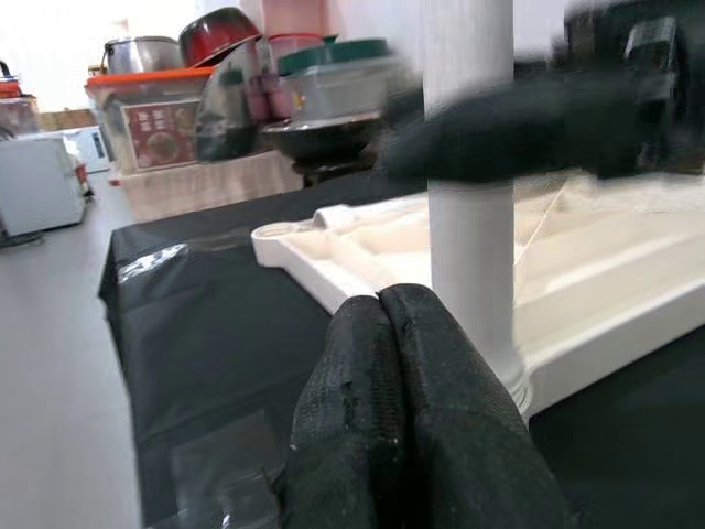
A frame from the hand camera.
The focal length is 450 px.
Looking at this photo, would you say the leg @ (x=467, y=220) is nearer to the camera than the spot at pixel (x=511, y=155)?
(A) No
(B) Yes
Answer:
A
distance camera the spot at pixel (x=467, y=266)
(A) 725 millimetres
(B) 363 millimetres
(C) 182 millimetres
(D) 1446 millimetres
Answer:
C
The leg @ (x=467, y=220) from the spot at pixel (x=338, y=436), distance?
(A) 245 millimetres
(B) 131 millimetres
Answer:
B
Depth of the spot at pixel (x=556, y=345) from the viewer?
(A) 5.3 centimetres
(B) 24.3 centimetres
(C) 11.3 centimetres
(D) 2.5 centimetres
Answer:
B
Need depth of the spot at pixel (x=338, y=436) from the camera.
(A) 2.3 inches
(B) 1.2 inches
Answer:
A
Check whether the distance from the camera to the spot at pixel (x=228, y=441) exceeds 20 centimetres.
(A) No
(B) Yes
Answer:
B
